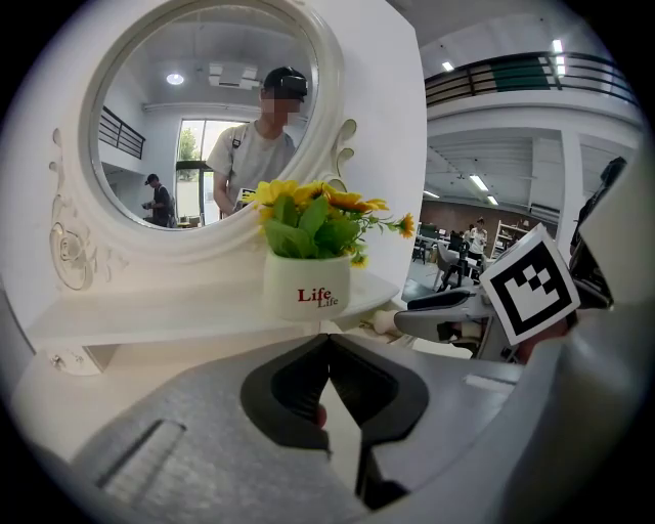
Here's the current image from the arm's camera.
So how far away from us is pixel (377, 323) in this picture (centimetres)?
About 26.5 cm.

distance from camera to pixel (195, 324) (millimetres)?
The depth is 149 mm.

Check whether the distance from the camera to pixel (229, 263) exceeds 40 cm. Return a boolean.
false

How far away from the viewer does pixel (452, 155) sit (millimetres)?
I'd estimate 2277 mm.

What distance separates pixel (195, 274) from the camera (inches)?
Roughly 8.5 in.

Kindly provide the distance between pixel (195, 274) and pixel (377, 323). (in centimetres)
It comes to 33.2 cm.

